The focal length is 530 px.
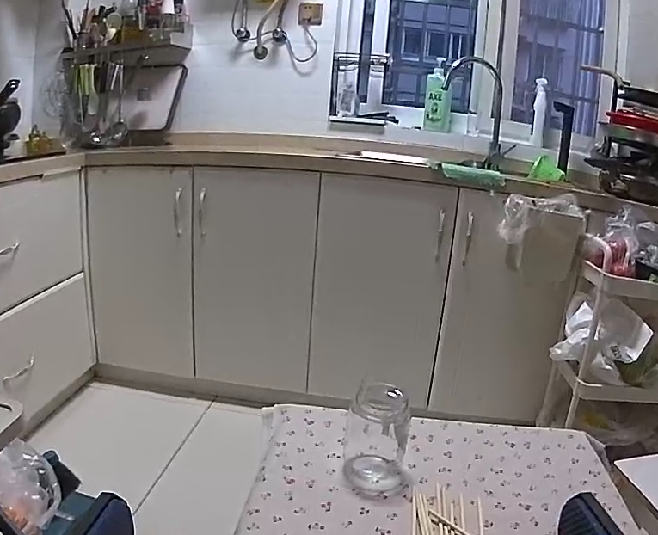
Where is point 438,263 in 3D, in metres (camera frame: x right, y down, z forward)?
(0.303, -0.014, 1.458)

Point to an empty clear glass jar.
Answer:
(378, 440)

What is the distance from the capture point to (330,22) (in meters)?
1.882

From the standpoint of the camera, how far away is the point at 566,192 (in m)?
1.353

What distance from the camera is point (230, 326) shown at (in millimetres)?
1609

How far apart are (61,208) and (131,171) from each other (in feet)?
0.790

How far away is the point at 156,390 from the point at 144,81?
1.200 meters

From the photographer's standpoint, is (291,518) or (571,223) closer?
(291,518)

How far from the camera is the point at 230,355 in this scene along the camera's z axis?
1.637m

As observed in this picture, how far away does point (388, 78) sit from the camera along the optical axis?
6.577ft

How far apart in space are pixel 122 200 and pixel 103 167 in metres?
0.128

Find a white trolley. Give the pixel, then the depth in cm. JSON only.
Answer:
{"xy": [631, 341], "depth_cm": 114.0}

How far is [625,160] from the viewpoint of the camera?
1544 mm

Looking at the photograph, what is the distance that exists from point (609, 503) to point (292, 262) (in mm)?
1090

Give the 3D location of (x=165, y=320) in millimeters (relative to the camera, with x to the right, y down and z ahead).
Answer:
(-524, 159, 1640)

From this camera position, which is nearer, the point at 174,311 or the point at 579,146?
the point at 174,311

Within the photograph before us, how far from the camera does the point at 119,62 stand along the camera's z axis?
6.079 ft

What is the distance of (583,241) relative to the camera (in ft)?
4.166

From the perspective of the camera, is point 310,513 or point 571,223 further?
point 571,223
